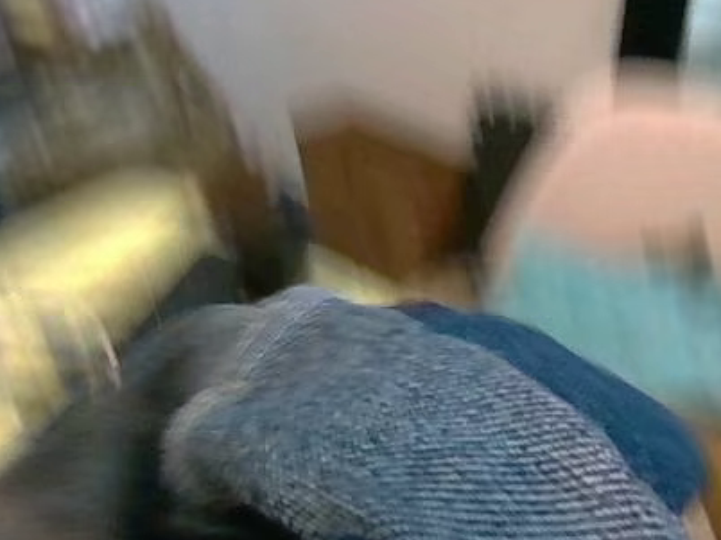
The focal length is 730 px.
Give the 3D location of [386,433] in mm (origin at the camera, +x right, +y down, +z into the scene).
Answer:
(2, 15, 67)

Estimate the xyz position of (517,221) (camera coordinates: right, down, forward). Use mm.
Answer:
(186, -58, 858)

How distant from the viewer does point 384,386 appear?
0.071 meters

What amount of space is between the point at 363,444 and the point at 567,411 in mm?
19

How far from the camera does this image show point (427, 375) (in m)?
0.071

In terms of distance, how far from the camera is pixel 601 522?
60mm

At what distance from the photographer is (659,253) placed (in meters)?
0.775

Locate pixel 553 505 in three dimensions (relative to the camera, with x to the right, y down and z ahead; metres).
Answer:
(0.016, 0.020, 0.060)

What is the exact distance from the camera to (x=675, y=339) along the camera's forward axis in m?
0.641

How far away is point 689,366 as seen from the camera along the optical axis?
0.612 meters

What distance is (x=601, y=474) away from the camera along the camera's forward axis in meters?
0.062

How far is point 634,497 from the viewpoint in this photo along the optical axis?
0.062 meters

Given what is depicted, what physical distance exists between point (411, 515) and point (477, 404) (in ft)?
0.040

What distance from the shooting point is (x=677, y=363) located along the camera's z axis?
61.3 centimetres
